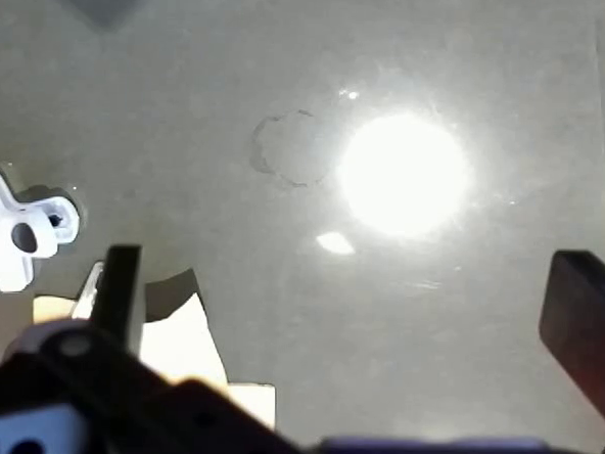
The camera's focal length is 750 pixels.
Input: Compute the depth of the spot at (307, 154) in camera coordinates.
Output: 49.4 cm.
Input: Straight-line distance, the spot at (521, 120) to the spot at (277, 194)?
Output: 16.0 cm.
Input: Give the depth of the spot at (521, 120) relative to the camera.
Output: 48.6 cm.
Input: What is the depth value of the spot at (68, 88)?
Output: 48.3 cm.
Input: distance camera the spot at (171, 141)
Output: 49.2 cm.
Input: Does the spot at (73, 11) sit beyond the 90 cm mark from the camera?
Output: No.
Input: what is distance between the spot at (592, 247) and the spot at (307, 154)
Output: 19.1 cm.
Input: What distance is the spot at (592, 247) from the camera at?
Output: 50.8 cm.
